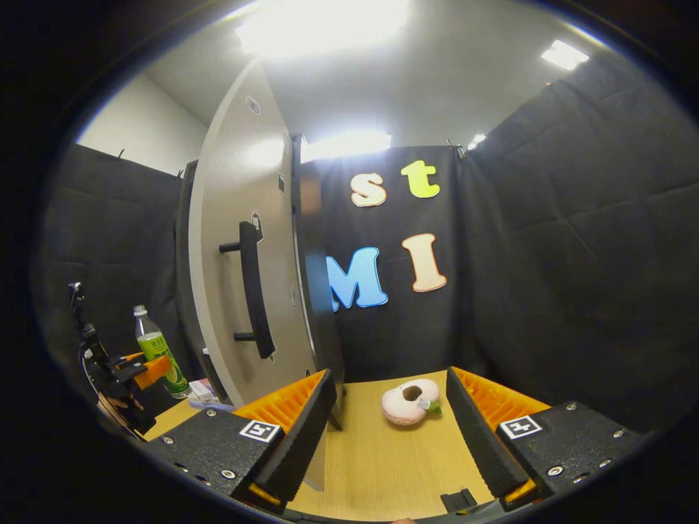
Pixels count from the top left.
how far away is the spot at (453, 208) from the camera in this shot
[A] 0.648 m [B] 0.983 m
B
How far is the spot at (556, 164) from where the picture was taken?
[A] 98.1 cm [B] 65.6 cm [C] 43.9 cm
C
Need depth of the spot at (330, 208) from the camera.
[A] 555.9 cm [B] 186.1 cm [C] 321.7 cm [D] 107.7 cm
D
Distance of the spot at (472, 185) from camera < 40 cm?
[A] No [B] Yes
A
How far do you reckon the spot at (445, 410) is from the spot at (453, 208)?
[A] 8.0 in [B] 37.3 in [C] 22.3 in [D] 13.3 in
B
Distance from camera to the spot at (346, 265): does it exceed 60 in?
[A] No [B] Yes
A
